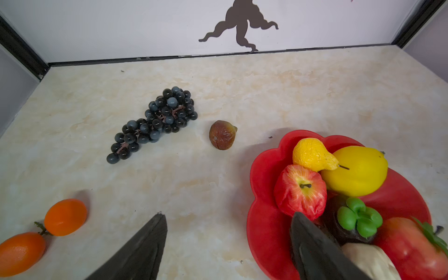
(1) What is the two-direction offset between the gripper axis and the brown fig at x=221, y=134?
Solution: 7 mm left and 37 mm down
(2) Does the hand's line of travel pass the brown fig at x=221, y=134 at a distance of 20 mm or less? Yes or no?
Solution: no
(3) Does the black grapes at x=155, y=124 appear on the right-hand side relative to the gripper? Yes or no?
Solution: no
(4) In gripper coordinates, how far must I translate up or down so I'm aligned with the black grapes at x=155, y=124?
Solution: 23 mm down
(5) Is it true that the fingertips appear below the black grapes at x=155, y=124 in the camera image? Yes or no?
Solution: yes
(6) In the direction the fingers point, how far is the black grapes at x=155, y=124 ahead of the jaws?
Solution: 195 mm
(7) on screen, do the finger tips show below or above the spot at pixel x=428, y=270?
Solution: above
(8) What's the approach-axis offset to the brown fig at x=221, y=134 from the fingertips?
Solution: 184 mm
